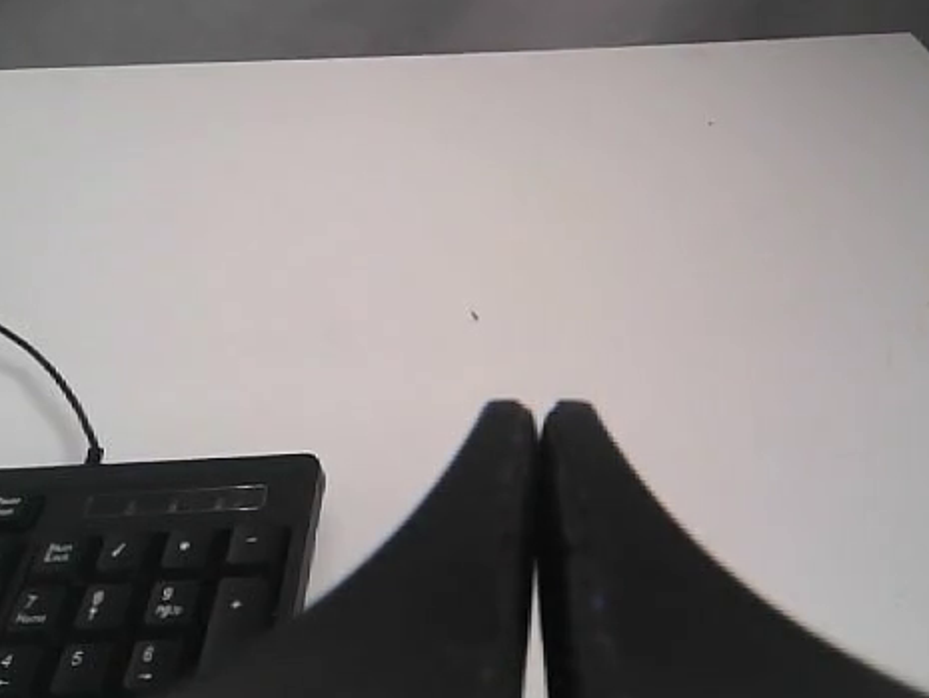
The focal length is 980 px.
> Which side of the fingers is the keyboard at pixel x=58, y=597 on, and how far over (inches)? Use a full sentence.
The arm's lateral step to align the jaws with the keyboard at pixel x=58, y=597 is 5.4 in to the left.
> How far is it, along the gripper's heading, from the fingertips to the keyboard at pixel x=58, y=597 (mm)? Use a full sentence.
In the gripper's forward direction, the gap from the tips to the keyboard at pixel x=58, y=597 measures 137 mm.
